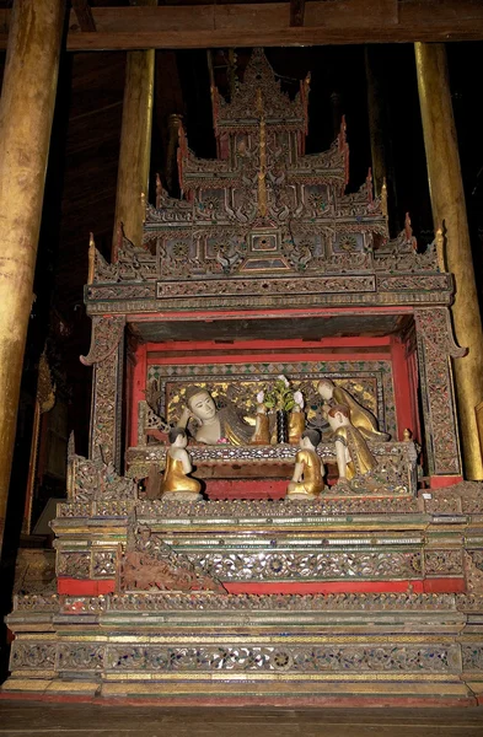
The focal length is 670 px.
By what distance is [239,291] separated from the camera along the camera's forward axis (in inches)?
260

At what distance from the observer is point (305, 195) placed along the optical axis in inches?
286

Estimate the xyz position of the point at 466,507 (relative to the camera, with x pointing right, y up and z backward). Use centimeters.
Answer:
(188, -116, -559)

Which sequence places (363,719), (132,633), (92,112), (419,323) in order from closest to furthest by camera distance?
(363,719)
(132,633)
(419,323)
(92,112)

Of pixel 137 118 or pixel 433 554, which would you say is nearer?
pixel 433 554

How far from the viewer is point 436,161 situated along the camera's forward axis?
30.5 feet

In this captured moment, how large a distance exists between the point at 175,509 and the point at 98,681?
56.2 inches

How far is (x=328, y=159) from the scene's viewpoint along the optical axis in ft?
24.1

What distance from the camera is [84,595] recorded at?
546 centimetres

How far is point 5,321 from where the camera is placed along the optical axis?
5.74m

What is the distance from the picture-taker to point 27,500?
9844mm

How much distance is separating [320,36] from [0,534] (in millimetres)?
7167

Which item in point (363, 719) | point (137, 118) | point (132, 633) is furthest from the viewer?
point (137, 118)

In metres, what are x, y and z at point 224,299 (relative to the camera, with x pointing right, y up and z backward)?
(-0.17, 0.68, -6.58)

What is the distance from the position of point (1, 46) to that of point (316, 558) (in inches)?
294

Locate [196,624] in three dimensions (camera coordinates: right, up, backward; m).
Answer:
(-0.34, -1.93, -5.04)

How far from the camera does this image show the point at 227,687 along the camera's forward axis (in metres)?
4.84

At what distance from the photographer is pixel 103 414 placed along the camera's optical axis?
245 inches

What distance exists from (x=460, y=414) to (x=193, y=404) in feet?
10.6

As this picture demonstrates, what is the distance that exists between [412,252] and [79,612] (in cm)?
453

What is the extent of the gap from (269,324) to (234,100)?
2.79m

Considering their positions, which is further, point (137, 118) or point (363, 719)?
point (137, 118)
